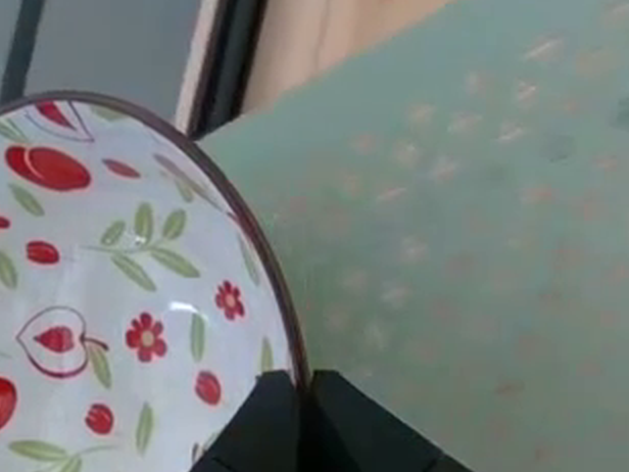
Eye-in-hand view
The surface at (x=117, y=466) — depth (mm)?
148 mm.
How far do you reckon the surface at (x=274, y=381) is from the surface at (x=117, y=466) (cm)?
7.1 cm.
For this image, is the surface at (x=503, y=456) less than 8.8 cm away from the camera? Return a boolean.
False
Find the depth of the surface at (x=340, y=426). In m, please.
0.082 m.
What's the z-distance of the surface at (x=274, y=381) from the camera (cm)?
9.9 cm.
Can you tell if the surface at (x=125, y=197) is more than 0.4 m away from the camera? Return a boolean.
False
